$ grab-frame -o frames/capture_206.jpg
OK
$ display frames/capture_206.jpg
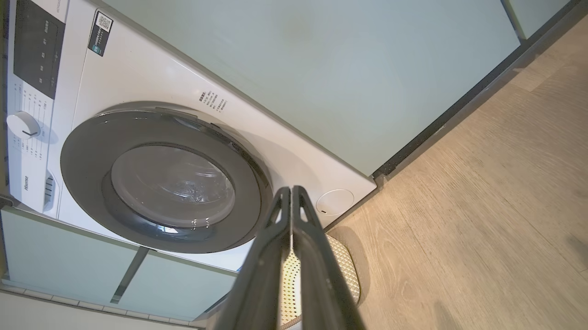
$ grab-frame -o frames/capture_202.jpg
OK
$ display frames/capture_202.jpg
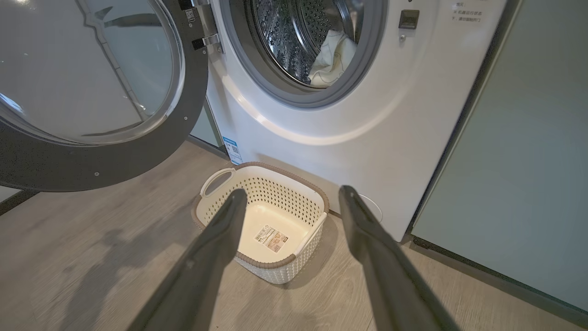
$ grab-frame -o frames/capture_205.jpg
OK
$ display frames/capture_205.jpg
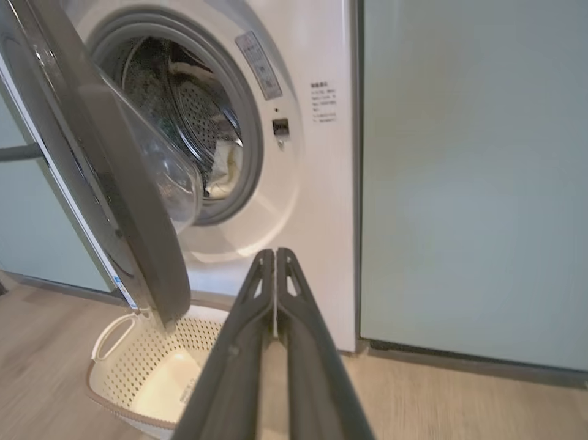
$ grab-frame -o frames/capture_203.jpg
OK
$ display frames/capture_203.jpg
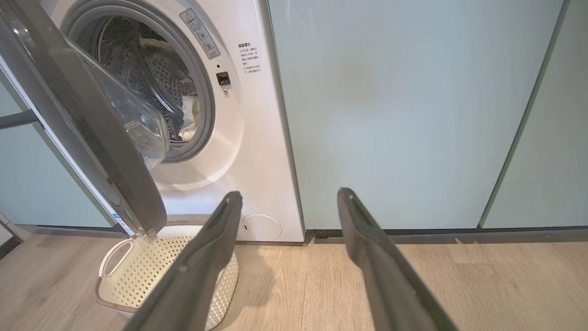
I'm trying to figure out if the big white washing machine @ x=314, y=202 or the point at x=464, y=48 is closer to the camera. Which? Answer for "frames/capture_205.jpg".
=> the point at x=464, y=48
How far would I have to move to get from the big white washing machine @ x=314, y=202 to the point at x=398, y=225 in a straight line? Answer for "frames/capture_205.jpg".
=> 12.2cm
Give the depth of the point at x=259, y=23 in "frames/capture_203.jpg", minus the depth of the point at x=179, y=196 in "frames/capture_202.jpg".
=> -42.0cm
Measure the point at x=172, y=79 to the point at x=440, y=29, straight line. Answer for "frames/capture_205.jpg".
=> 64.5cm
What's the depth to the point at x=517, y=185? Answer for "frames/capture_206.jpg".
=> 41.4cm
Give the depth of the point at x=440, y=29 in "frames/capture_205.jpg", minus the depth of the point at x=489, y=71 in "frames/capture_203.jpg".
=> -6.9cm
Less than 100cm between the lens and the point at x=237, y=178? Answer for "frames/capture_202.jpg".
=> yep
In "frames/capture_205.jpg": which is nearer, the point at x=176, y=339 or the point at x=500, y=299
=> the point at x=500, y=299
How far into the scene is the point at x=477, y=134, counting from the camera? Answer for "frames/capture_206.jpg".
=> 52.2cm
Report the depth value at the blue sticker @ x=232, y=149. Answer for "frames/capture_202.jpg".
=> 76.3cm
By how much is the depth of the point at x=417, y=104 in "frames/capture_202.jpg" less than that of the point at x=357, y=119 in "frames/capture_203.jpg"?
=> 10.9cm
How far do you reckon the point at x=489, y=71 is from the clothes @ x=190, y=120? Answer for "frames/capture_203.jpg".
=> 65.2cm
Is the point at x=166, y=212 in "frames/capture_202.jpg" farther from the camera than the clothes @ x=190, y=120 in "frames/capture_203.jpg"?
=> yep
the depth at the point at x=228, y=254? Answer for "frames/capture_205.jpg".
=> 57.4cm
